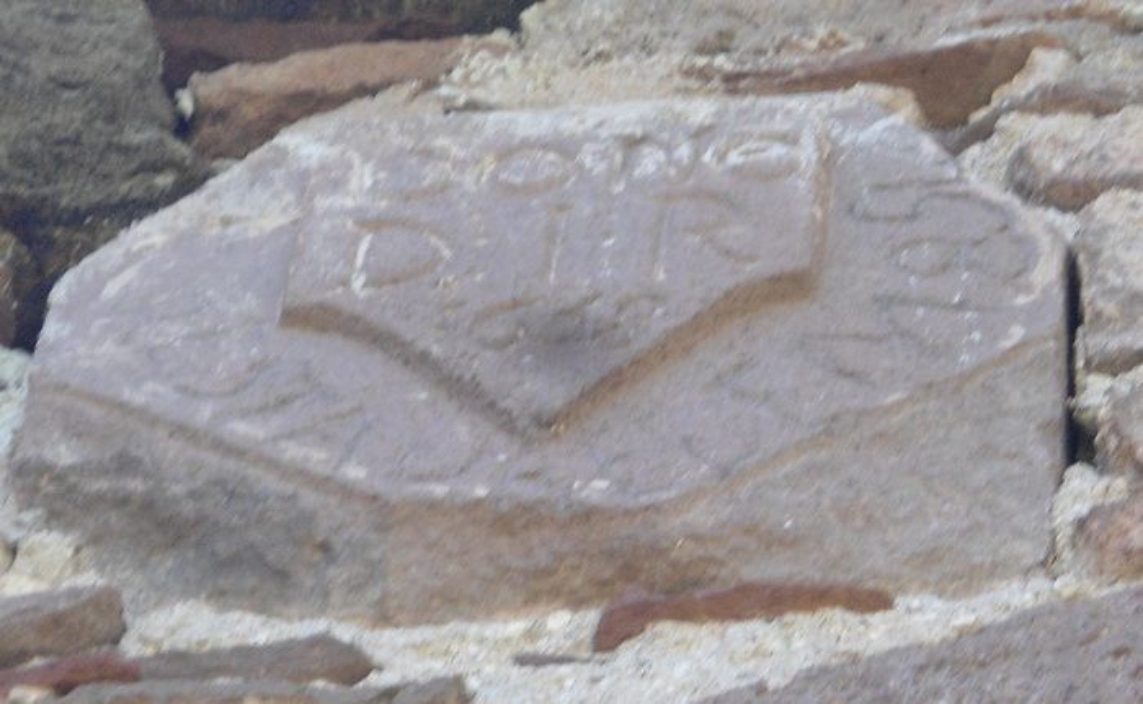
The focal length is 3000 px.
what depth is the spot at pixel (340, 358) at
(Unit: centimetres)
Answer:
approximately 172.2cm
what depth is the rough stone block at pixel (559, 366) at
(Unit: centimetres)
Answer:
approximately 168.8cm
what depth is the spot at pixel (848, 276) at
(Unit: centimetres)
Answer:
approximately 174.9cm
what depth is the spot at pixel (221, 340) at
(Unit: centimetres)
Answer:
approximately 174.9cm
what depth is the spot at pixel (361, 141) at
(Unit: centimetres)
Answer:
approximately 189.7cm
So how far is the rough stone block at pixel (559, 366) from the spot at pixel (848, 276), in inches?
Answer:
approximately 7.3in
